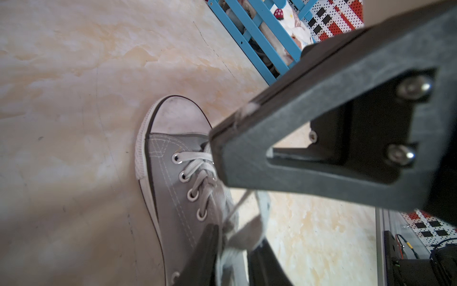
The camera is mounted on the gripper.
The shoe at x=173, y=178 lies ahead of the gripper tips, along the gripper axis, by 40 mm.
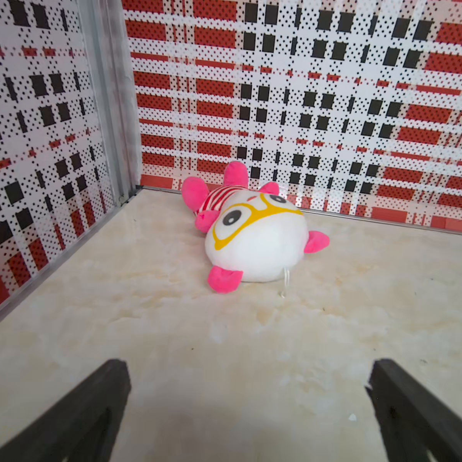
The plush toy at x=256, y=240 lies ahead of the gripper tips, along the gripper axis, by 173 mm.
